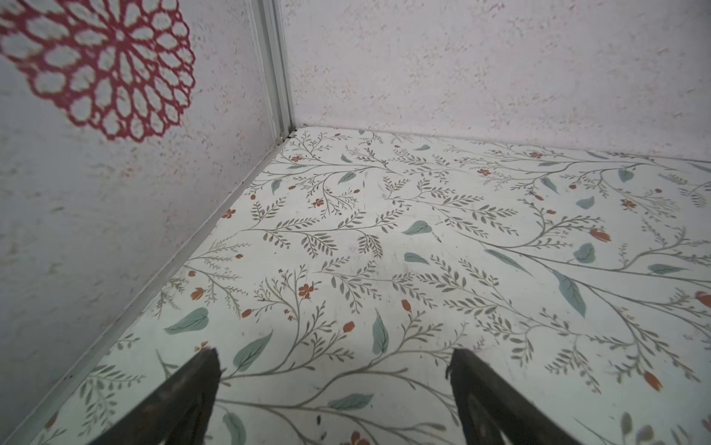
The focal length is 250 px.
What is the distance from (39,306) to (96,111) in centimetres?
16.0

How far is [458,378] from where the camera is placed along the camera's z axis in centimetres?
9.0

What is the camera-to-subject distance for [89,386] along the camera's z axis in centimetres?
17.3

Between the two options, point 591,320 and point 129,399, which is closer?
point 129,399

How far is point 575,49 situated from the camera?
0.33m

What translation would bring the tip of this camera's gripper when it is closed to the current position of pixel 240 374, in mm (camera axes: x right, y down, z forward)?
(-65, 50, 80)

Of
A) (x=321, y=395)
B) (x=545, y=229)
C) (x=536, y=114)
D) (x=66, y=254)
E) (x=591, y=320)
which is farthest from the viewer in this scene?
(x=536, y=114)

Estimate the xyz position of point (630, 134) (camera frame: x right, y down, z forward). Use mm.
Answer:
(427, -115, 359)

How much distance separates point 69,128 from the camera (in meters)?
0.20

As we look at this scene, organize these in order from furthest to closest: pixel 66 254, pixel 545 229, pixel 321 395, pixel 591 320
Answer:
pixel 545 229
pixel 66 254
pixel 591 320
pixel 321 395

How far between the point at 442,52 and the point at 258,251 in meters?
0.38

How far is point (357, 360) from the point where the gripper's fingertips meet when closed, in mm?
94

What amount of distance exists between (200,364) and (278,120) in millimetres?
463

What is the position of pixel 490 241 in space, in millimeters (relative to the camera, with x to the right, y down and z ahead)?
(154, 19, 246)

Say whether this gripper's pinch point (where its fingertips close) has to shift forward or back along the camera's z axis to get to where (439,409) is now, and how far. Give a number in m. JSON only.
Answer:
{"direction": "forward", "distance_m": 0.061}

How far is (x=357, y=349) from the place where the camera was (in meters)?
0.18

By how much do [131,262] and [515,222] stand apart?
16.20 inches

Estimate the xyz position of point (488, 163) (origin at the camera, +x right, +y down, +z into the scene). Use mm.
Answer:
(212, -74, 342)

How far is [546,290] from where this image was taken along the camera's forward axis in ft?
0.68

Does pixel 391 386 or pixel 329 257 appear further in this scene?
pixel 329 257

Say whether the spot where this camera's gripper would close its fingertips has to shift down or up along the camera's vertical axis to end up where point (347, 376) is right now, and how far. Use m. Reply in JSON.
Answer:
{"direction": "down", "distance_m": 0.049}

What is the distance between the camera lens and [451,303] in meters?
0.20

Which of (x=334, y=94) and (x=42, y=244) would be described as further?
(x=334, y=94)

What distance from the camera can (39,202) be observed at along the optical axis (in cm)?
19.4

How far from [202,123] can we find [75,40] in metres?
0.14

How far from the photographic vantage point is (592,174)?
1.022 ft

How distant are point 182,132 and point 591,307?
1.421 ft
